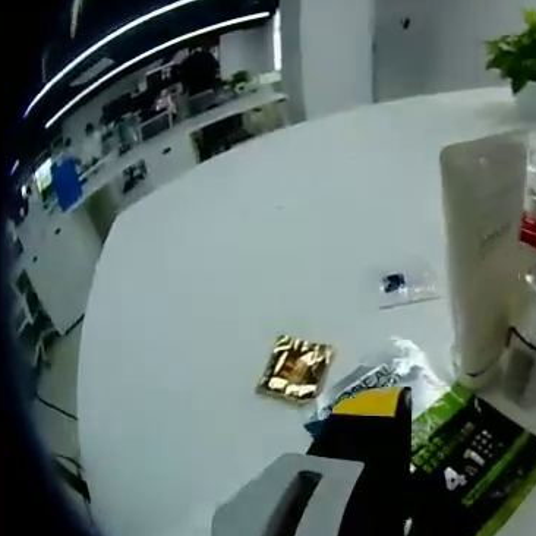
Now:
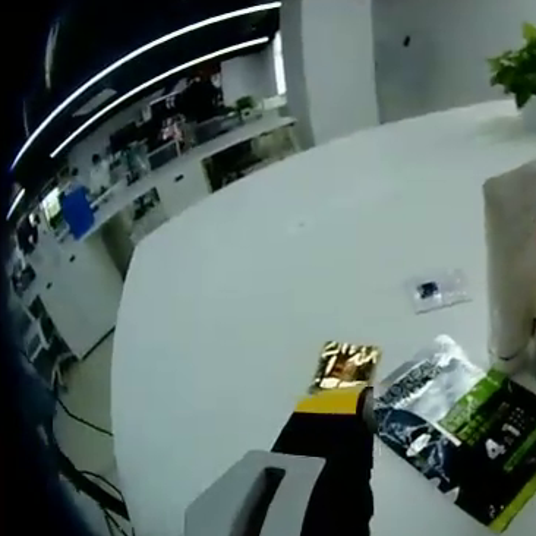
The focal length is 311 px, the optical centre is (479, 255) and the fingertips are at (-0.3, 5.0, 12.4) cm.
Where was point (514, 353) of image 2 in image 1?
[483, 368]
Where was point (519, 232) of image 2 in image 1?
[490, 221]
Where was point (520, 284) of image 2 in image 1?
[492, 284]
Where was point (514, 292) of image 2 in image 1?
[484, 292]
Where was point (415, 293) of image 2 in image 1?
[379, 286]
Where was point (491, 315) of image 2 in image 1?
[454, 317]
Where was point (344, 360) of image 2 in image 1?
[295, 358]
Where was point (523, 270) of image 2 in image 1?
[497, 267]
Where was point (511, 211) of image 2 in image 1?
[485, 191]
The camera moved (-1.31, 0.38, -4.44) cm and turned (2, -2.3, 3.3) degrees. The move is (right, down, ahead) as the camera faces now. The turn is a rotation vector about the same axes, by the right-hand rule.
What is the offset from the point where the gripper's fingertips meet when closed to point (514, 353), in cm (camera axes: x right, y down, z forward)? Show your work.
Same point in image 1: (483, 368)
Lens distortion: small
With the camera's turn undone = (483, 368) rotated by (-2, 2.3, -3.3) degrees = (503, 380)
Disparity in y = 380 - 353 = 27 px
Pixels from centre = 380 - 255 = 125 px
Depth = (focal length * move down - pixels from centre * move ahead) / disparity = (311 * 0.38 - 125 * (-4.44)) / 27 = (118.18 - (-555)) / 27 = 673.18 / 27 = 24.9 cm
Right of the camera: about 3.0 cm
Down from the camera: about 8.2 cm
From the fingertips = (right, down, depth) - fingertips = (3.0, 8.2, 24.9) - (-0.3, 5.0, 12.4) = (3.3, 3.2, 12.5) cm
Between the fingers? no
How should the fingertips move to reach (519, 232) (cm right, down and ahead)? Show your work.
Same point in image 1: (490, 221)
Lens distortion: small
With the camera's turn undone = (490, 221) rotated by (-2, 2.3, -3.3) degrees = (501, 231)
Disparity in x = 501 - 519 = -18 px
Pixels from centre = 501 - 479 = 22 px
Depth = (focal length * move right - pixels from centre * move ahead) / disparity = (311 * (-1.31) - 22 * (-4.44)) / (-18) = (-407.41 - (-97.68)) / (-18) = -309.73 / (-18) = 17.2 cm
Right of the camera = (x - centre x) * depth / focal length = (519 - 479) * 17.2 / 311 = 2.2 cm
Down from the camera = (y - centre y) * depth / focal length = (232 - 255) * 17.2 / 311 = -1.3 cm
From the fingertips = (right, down, depth) - fingertips = (2.2, -1.3, 17.2) - (-0.3, 5.0, 12.4) = (2.5, -6.3, 4.8) cm
Between the fingers? no
